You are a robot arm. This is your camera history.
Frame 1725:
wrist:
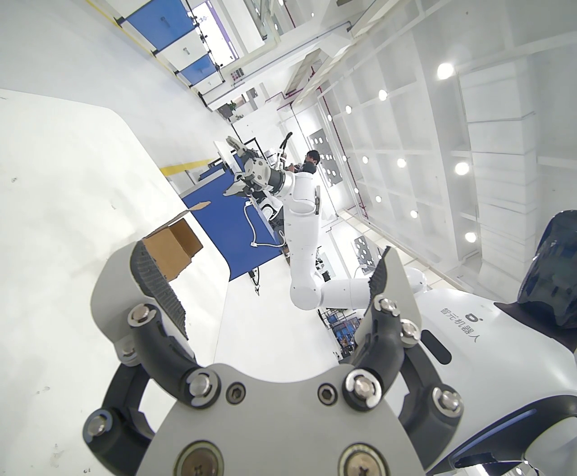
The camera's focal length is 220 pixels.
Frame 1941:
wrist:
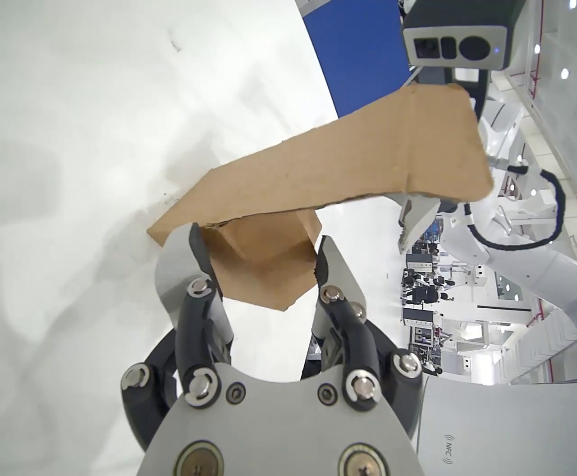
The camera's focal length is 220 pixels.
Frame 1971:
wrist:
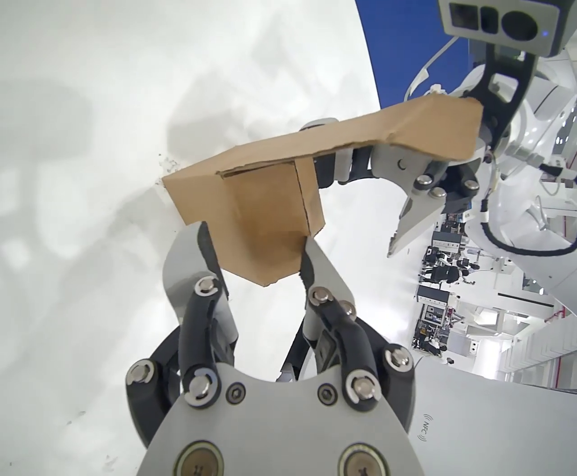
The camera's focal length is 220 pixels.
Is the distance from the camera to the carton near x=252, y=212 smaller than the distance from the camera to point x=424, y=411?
yes

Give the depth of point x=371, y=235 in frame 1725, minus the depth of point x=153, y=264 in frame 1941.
6.28 meters

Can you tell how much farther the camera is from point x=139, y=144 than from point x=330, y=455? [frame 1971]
approximately 0.10 meters

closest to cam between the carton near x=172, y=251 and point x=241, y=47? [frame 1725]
the carton near x=172, y=251

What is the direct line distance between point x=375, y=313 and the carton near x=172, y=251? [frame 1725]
approximately 0.34 meters

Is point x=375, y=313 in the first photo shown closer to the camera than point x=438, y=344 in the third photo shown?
yes

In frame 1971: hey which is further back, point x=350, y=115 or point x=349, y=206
point x=349, y=206

